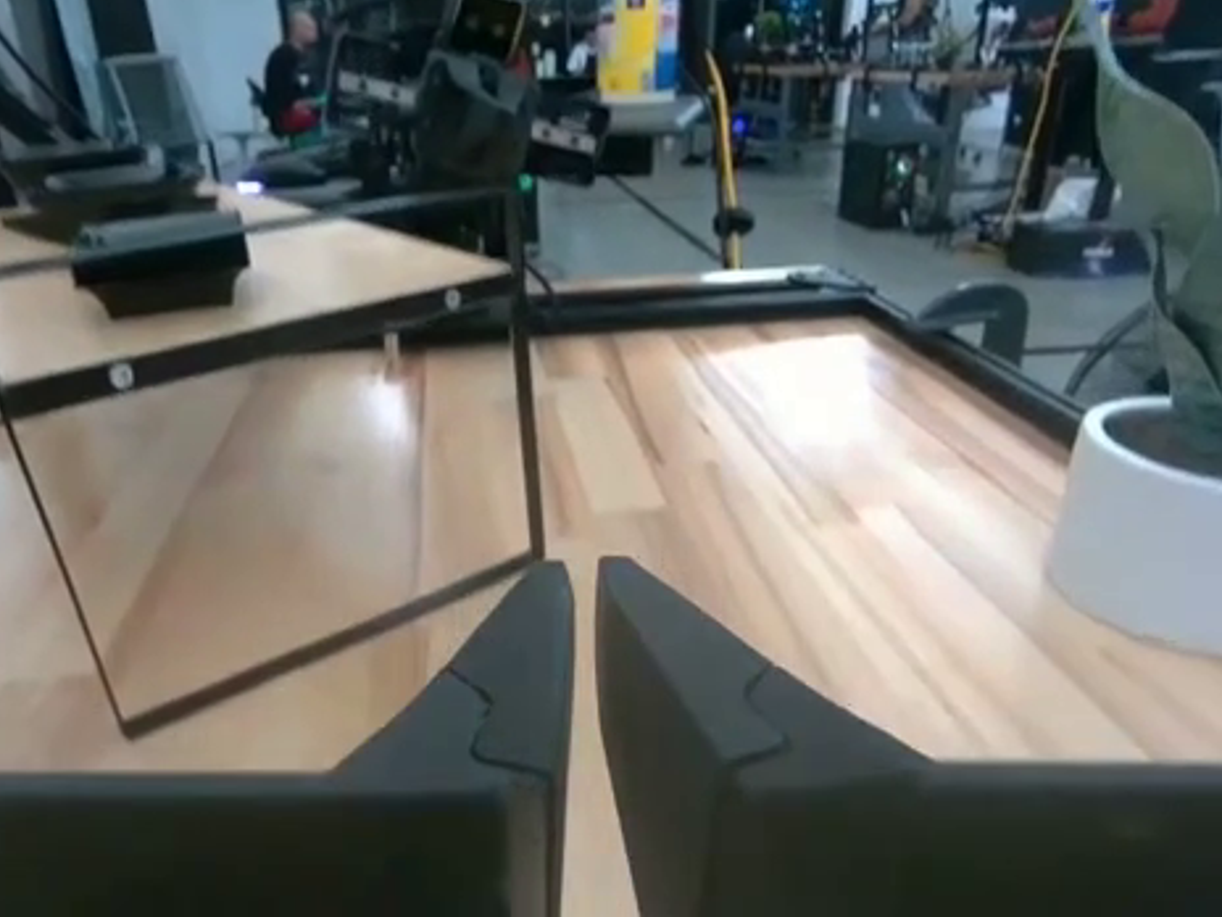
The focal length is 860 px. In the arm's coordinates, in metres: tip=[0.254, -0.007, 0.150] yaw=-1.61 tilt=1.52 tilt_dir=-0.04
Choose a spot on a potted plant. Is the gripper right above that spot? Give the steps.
Potted plant: at (1204, 525)
Going straight down, the gripper lands: below the picture
Gap right in the picture ~ 0.252 m
Gap up in the picture ~ 0.191 m
Picture right, in the arm's axes = (cos(yaw), sin(yaw)) = (cos(-1.61), sin(-1.61)) = (-0.039, -0.999)
Picture up, in the arm's axes = (-sin(yaw), cos(yaw)) = (0.999, -0.039)
Move = gap right * picture right + gap up * picture up = 0.252 * (-0.039, -0.999) + 0.191 * (0.999, -0.039) = (0.181, -0.259) m
Target = tip + move = (0.254, -0.007) + (0.181, -0.259) = (0.435, -0.266) m
Length of the move = sqrt(0.181**2 + (-0.259)**2) = 0.316 m
Lined up (within 0.02 m)? 0.316 >= 0.02, so no
